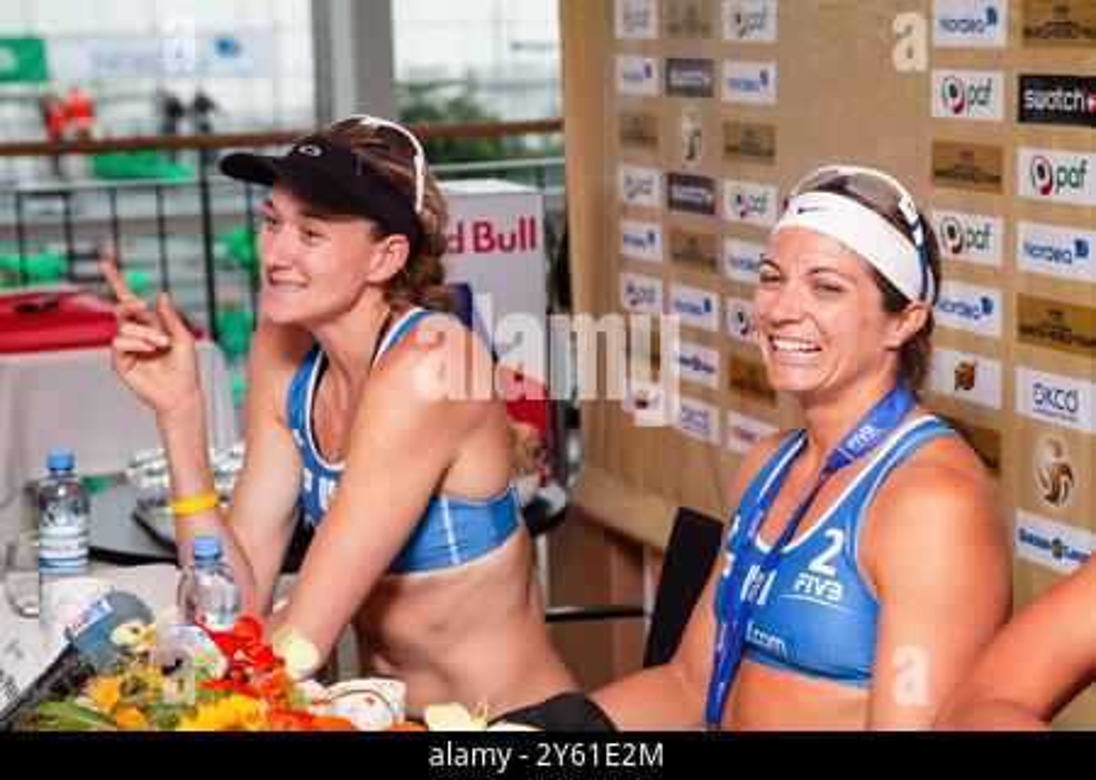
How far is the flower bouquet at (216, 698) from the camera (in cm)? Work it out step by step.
Opposite edges: (9, 724), (355, 724)
Real span ≈ 30.4 cm
Span in pixels = 355 - 9 = 346 px
Focal length ≈ 1940 px
Depth = focal length · real span / span in pixels = 1940 · 30.4 / 346 = 170.5 cm
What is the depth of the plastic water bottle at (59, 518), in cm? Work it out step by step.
Opposite edges: (62, 450), (61, 578)
Real span ≈ 18.2 cm
Span in pixels = √((62 - 61)² + (578 - 450)²) = 128 px
Depth = focal length · real span / span in pixels = 1940 · 18.2 / 128 = 275.8 cm
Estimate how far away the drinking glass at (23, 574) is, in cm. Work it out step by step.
Opposite edges: (21, 534), (23, 617)
Real span ≈ 12.0 cm
Span in pixels = √((23 - 21)² + (617 - 534)²) = 83 px
Depth = focal length · real span / span in pixels = 1940 · 12.0 / 83 = 280.5 cm
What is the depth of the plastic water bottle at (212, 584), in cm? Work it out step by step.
Opposite edges: (198, 535), (203, 647)
Real span ≈ 12.4 cm
Span in pixels = √((203 - 198)² + (647 - 535)²) = 112 px
Depth = focal length · real span / span in pixels = 1940 · 12.4 / 112 = 214.8 cm
